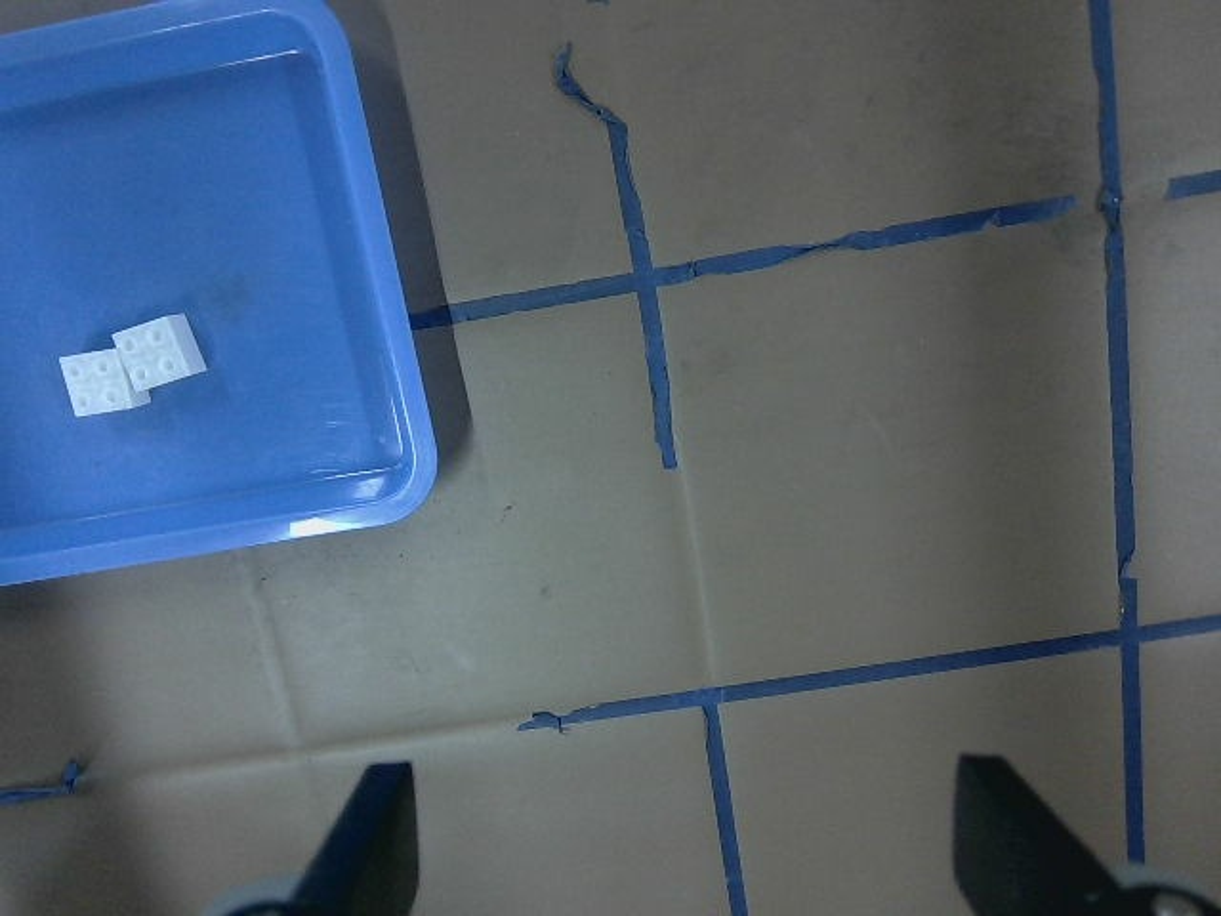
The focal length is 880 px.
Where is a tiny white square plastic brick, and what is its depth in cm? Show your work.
Position in the image: (159, 352)
Edges: (124, 364), (196, 340)
Span in pixels = √((196 − 124)² + (364 − 340)²) = 76 px
Actual span ≈ 3.8 cm
Depth = focal length × actual span ÷ span in pixels = 880 × 3.8 ÷ 76 = 44.0 cm
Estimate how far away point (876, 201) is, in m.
0.445
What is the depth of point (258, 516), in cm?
47.0
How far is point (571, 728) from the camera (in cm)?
51.6
